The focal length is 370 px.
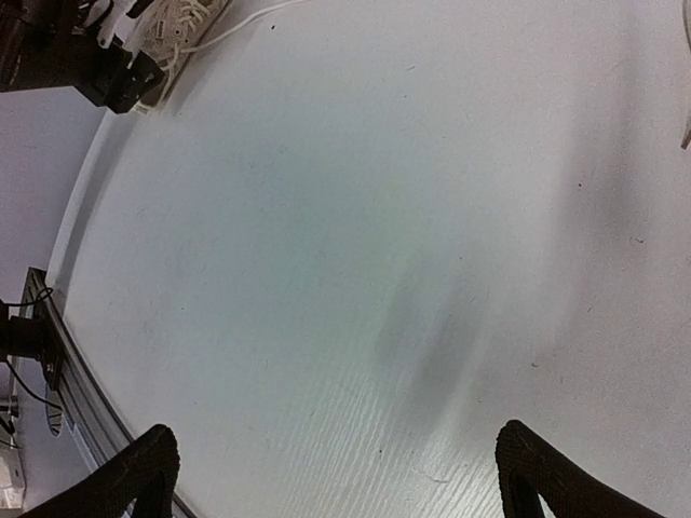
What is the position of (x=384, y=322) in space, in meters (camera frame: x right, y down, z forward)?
(0.025, 0.033, 0.197)

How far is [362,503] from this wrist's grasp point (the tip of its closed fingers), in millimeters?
118

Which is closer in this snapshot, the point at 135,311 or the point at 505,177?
the point at 505,177

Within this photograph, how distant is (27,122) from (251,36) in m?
0.48

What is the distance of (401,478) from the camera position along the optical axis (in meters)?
0.17

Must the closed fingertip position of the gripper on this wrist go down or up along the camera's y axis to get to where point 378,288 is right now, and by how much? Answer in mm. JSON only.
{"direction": "up", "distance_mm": 35}

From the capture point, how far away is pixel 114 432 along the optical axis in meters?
0.31

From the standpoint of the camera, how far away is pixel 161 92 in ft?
1.34

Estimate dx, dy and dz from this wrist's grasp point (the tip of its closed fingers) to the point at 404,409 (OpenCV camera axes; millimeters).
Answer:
(32, 26, 85)

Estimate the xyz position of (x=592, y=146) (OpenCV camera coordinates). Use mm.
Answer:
(131, -58, 155)

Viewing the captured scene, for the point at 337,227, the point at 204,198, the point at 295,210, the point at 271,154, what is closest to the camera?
the point at 337,227

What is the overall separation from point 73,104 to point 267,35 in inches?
18.20

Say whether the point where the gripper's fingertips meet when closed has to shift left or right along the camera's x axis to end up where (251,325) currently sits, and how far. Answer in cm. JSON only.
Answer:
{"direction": "left", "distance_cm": 6.1}

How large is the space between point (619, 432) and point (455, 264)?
11.8 cm

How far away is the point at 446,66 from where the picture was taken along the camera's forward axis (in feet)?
0.69

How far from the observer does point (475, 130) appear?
0.19 meters

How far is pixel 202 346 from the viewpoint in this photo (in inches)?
10.60

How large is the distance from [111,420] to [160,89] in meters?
0.40

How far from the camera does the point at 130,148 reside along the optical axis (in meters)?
0.45

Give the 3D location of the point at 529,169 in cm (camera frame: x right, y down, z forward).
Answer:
(9.9, -4.7, 17.2)

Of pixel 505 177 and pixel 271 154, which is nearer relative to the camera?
pixel 505 177

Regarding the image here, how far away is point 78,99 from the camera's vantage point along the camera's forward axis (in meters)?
0.53

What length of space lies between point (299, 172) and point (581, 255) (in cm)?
18.6

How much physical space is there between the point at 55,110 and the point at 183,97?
1.168ft

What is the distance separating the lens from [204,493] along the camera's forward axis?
0.24m

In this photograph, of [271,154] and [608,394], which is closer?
[608,394]

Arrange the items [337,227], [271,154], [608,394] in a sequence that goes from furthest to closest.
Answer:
[271,154]
[337,227]
[608,394]
